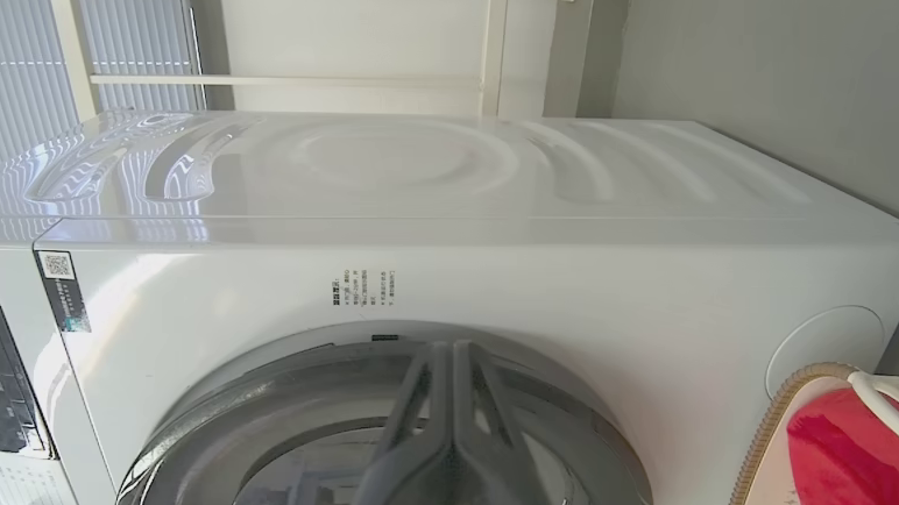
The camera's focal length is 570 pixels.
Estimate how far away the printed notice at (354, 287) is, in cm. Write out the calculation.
Physical size ≈ 4.8 cm
Endpoints: (331, 287), (396, 287)
Size in pixels = 396 - 331 = 65 px
Depth = focal length * physical size / size in pixels = 570 * 4.8 / 65 = 42.1 cm
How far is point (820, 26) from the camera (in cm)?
57.3
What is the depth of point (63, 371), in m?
0.418
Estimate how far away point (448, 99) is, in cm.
115.7
